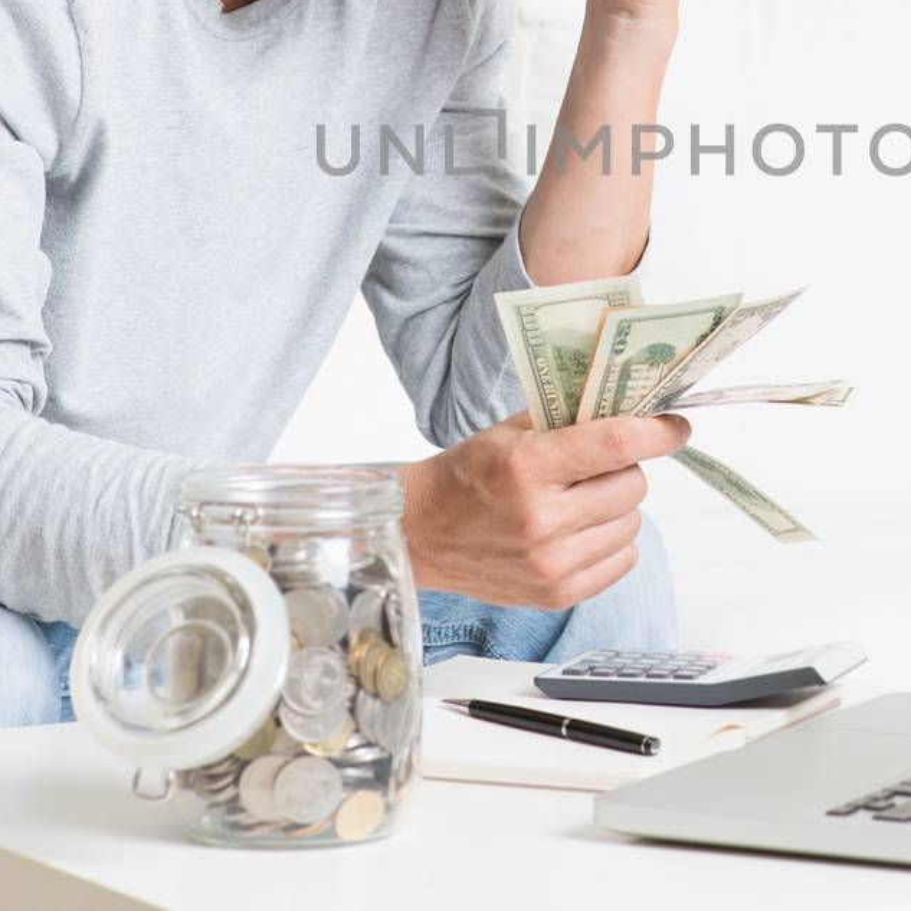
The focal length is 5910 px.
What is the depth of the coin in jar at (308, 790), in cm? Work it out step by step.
Opposite edges: (272, 789), (344, 789)
Real size ≈ 3.3 cm
Size in pixels = 344 − 272 = 72 px
Depth = focal length × real size ÷ size in pixels = 5910 × 3.3 ÷ 72 = 270.9 cm
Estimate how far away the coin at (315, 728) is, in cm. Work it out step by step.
Opposite edges: (280, 725), (352, 724)
Real size ≈ 3.2 cm
Size in pixels = √((352 − 280)² + (725 − 724)²) = 72 px
Depth = focal length × real size ÷ size in pixels = 5910 × 3.2 ÷ 72 = 262.7 cm
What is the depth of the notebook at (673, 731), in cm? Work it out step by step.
Opposite edges: (426, 672), (836, 704)
Real size ≈ 20.1 cm
Size in pixels = √((836 − 426)² + (704 − 672)²) = 411 px
Depth = focal length × real size ÷ size in pixels = 5910 × 20.1 ÷ 411 = 289.0 cm
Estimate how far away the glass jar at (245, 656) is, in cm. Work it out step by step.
Opposite edges: (245, 469), (247, 848)
Real size ≈ 17.0 cm
Size in pixels = √((247 − 245)² + (848 − 469)²) = 379 px
Depth = focal length × real size ÷ size in pixels = 5910 × 17.0 ÷ 379 = 265.1 cm
